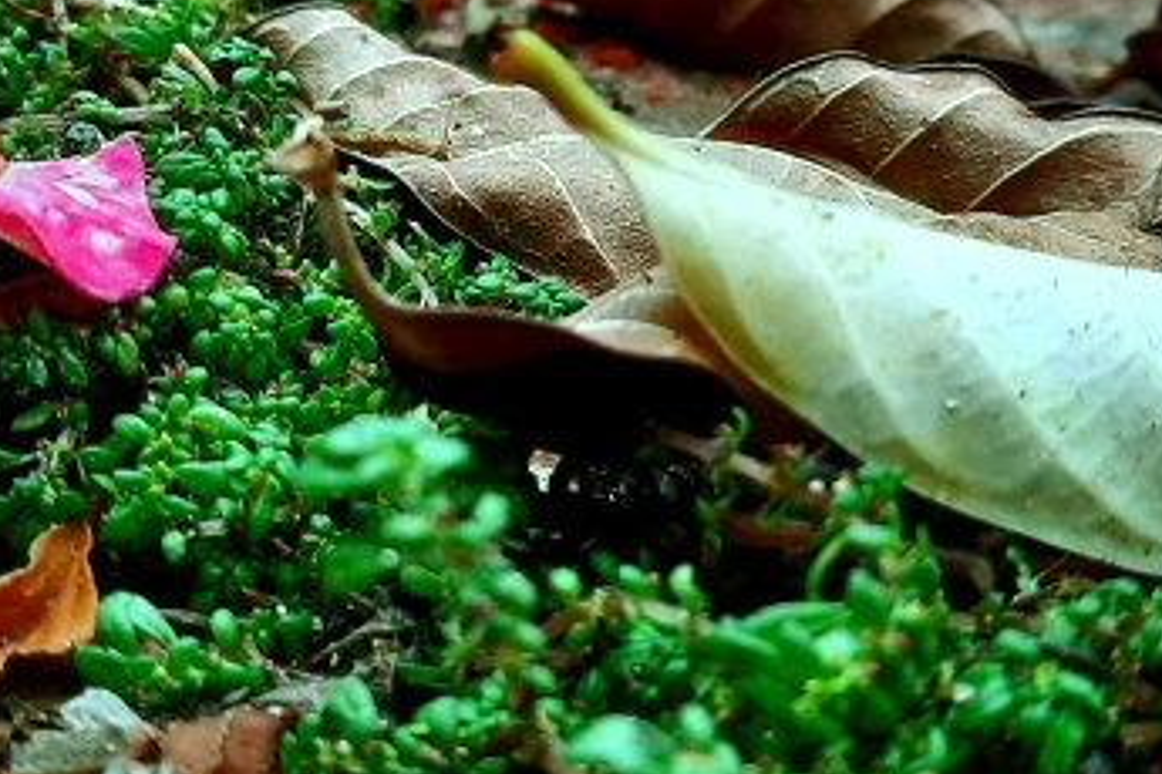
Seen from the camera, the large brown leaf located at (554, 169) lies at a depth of 0.246 metres.
